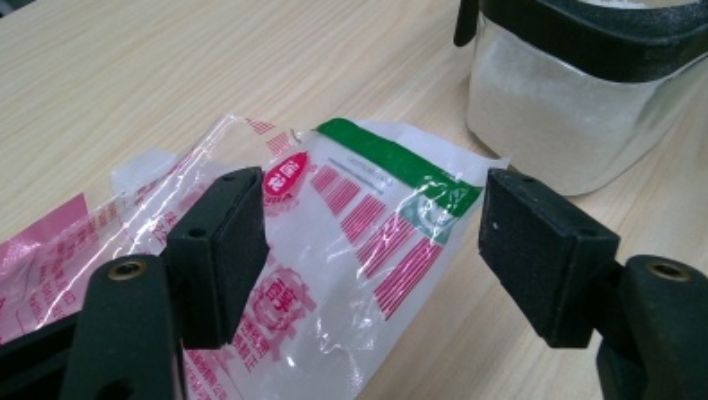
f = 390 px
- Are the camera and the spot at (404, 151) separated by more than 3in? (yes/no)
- Yes
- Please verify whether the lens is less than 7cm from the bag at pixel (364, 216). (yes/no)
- No
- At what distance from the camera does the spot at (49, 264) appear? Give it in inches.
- 6.0in
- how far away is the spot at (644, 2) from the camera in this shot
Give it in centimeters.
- 15.4cm
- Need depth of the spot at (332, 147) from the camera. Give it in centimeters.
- 15.8cm
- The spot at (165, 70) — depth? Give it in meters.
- 0.277m
